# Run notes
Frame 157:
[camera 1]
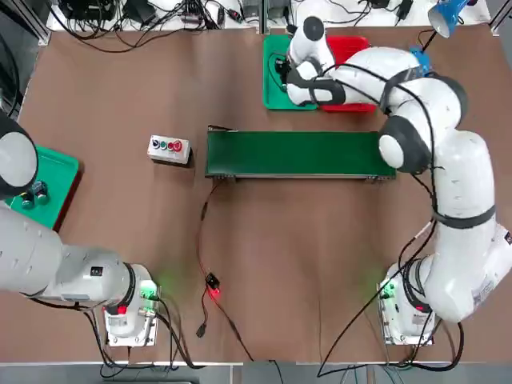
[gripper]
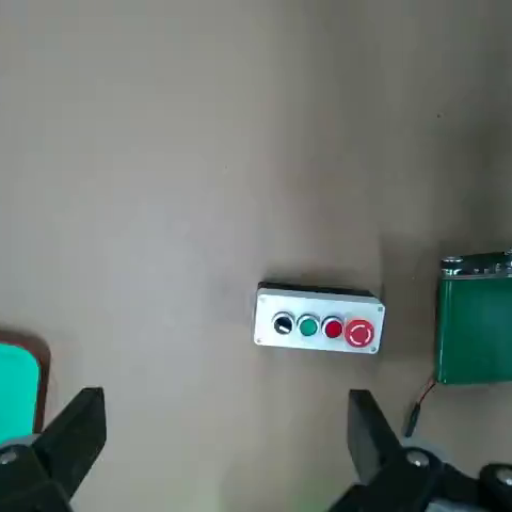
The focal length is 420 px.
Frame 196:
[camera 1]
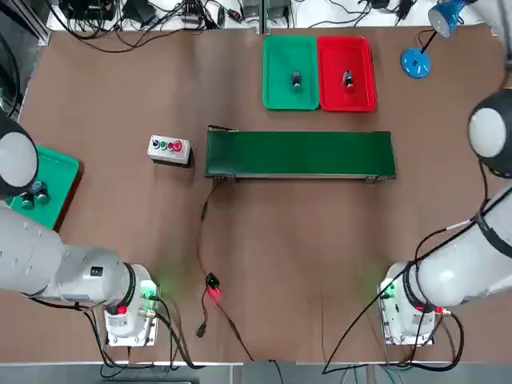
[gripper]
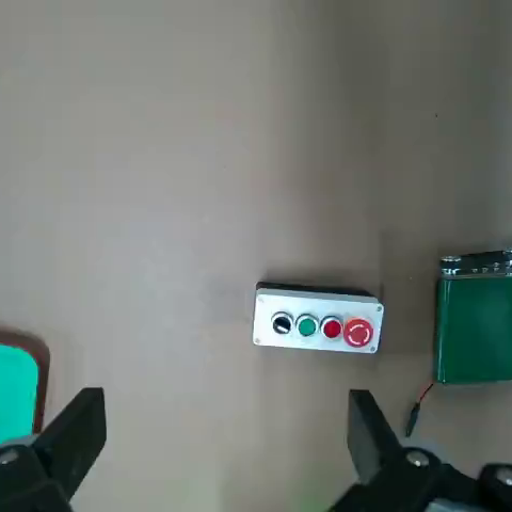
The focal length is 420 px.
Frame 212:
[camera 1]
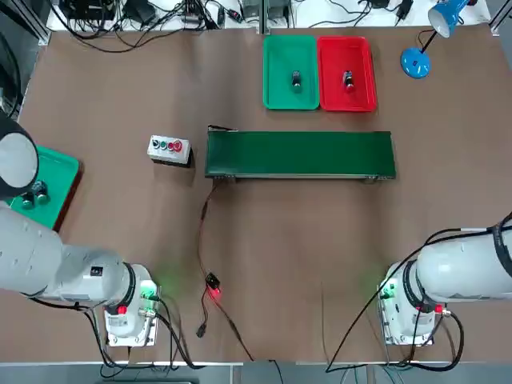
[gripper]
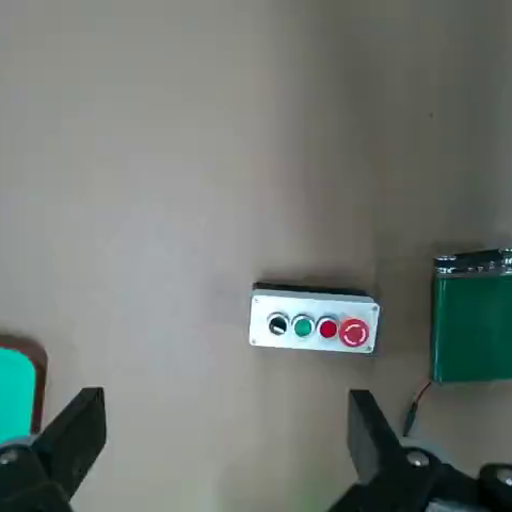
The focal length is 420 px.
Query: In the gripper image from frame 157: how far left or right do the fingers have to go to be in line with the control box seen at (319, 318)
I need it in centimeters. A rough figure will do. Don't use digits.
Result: right nine centimetres
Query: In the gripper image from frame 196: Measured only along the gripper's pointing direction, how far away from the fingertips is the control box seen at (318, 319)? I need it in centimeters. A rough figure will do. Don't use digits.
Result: thirty-nine centimetres
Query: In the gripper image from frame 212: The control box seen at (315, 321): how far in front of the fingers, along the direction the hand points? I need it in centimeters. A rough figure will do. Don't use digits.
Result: thirty-nine centimetres
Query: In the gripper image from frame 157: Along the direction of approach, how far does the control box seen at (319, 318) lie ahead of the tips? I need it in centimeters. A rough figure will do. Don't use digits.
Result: thirty-nine centimetres
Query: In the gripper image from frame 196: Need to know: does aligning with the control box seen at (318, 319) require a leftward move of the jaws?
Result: no
